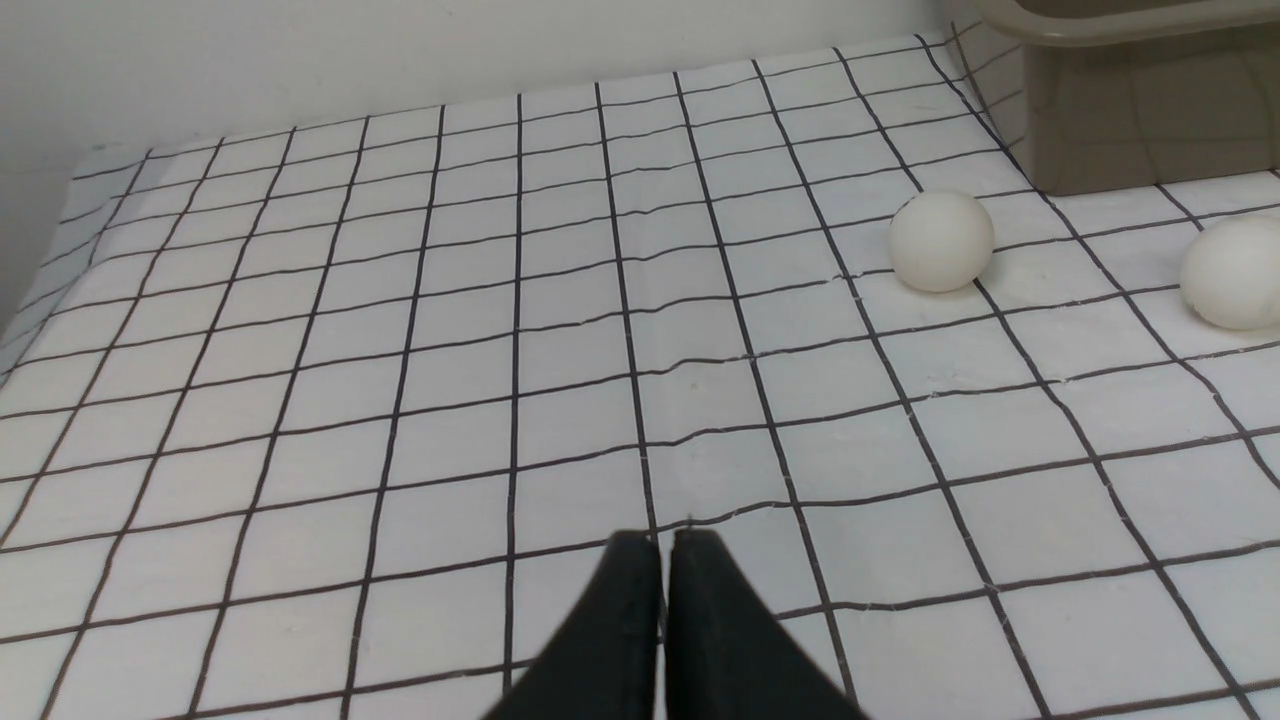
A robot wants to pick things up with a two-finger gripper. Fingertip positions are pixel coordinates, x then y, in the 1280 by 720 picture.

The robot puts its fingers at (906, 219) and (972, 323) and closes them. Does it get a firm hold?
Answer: Yes

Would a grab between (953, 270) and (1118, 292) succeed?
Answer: No

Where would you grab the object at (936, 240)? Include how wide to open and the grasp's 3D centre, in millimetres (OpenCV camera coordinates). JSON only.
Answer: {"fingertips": [[862, 255], [1014, 273]], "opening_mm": 59, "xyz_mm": [117, -44, 363]}

